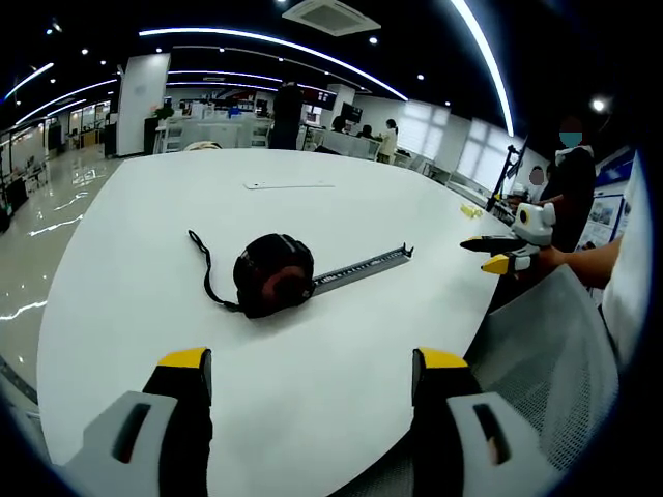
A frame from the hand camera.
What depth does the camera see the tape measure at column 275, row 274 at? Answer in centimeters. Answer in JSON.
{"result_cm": 20.0}
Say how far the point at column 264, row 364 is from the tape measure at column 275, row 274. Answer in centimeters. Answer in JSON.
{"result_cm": 8.9}
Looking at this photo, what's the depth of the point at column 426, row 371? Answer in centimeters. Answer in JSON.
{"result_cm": 7.7}
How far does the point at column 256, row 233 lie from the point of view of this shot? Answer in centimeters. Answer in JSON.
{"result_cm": 36.3}
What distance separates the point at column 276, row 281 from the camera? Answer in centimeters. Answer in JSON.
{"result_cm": 20.5}
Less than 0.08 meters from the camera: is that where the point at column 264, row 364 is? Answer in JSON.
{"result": false}
